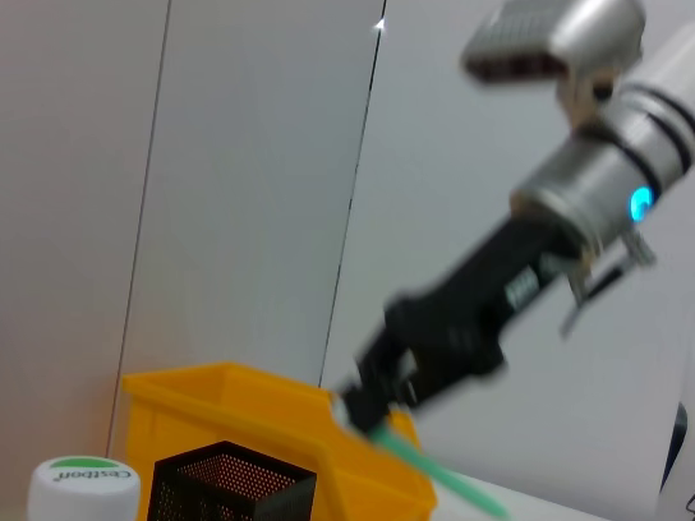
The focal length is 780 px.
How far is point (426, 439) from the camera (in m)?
0.951
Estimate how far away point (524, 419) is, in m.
0.903
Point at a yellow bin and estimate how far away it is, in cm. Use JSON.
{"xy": [372, 508], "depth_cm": 61.2}
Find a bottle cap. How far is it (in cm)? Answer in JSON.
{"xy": [83, 498], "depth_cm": 22.0}
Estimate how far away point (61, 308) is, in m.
0.556
